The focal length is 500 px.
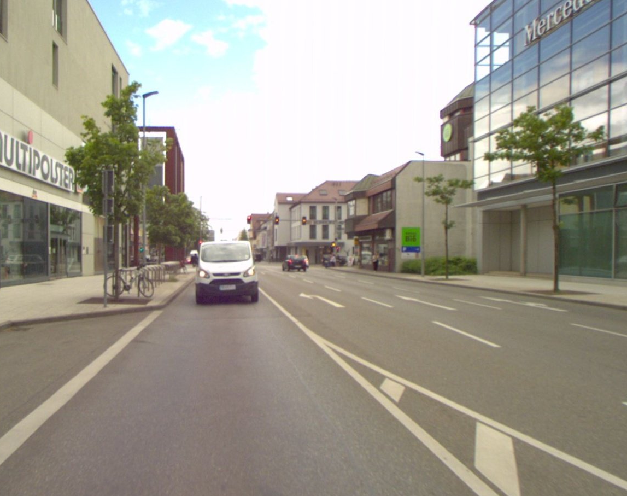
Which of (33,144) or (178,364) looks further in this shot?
(33,144)

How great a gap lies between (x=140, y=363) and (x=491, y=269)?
101ft

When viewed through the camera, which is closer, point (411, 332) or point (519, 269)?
point (411, 332)

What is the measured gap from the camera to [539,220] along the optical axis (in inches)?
1277

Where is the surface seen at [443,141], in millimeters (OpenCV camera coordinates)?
(10912, -9432, 47951)

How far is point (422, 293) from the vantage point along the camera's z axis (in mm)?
20481

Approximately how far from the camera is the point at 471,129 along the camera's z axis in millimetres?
43665

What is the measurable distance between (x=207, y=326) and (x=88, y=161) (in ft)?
20.3

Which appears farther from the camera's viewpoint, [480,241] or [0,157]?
[480,241]

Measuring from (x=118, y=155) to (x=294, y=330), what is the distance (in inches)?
296

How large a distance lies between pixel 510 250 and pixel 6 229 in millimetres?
29684

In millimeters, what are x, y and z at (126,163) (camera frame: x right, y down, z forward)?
(-5562, -2473, 13844)

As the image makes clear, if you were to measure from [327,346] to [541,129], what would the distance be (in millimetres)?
15810

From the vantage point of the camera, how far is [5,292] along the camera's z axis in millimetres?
15714

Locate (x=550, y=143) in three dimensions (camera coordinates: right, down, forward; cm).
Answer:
(852, -388, 2079)

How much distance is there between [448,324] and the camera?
38.9ft

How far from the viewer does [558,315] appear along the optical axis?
14.6m

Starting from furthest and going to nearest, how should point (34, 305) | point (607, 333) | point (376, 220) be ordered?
1. point (376, 220)
2. point (34, 305)
3. point (607, 333)

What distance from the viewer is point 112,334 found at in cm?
973

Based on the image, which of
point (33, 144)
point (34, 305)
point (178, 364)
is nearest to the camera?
point (178, 364)

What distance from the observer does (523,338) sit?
33.5 feet

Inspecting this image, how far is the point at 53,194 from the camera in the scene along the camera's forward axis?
2187cm

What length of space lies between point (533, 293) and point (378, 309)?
331 inches
